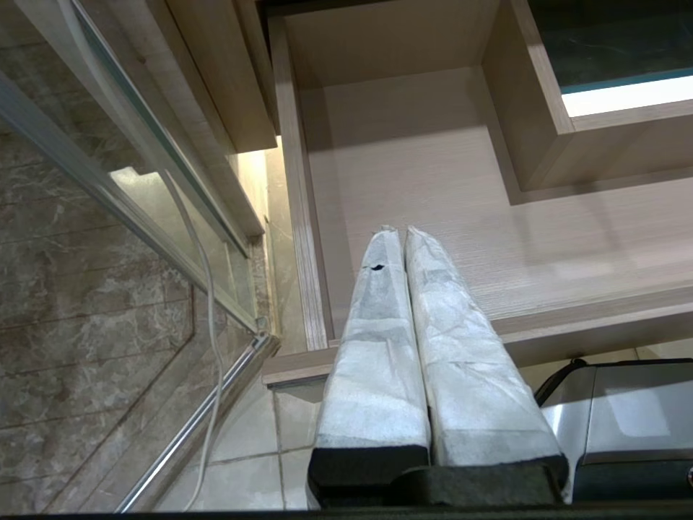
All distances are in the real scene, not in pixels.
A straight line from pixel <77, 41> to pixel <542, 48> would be 43 centimeters long.
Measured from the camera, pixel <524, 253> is 53 centimeters away.
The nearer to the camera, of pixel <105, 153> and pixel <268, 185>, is pixel <105, 153>.
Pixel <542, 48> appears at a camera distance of 48 centimeters.
